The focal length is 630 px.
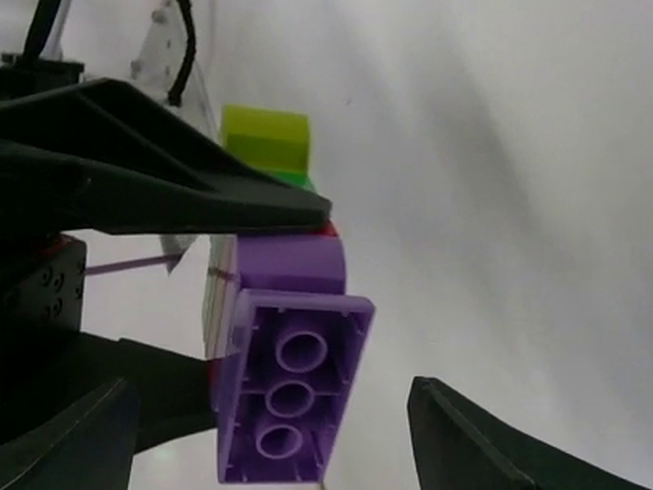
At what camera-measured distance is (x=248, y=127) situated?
0.729ft

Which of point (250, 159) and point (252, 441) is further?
point (250, 159)

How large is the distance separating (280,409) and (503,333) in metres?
0.142

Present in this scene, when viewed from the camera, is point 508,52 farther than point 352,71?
No

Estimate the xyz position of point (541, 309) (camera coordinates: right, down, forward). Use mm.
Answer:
(88, 27, 264)

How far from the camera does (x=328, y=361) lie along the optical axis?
0.167m

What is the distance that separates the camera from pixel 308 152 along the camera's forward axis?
0.738 feet

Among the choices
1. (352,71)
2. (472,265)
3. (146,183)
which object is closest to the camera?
(146,183)

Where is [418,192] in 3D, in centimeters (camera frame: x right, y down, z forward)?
(4.5, -2.5, 31.9)

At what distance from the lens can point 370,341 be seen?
34.8 cm

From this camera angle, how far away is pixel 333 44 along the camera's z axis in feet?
1.221

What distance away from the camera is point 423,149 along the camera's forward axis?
1.041 ft

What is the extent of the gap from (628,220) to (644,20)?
0.070 meters

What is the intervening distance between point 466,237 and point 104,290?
52.2cm

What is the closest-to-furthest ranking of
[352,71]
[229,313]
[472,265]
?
[229,313] < [472,265] < [352,71]

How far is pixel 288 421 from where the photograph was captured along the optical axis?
0.172 meters

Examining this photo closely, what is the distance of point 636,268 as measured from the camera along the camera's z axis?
23.4 centimetres

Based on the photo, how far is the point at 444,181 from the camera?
0.306 meters

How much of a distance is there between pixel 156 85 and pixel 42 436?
46.2cm

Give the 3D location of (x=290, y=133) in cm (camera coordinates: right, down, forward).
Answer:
(-1.3, -3.9, 22.4)

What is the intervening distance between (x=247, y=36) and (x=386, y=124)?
0.164 meters

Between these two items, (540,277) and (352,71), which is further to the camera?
(352,71)

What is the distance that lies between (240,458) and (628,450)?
150mm
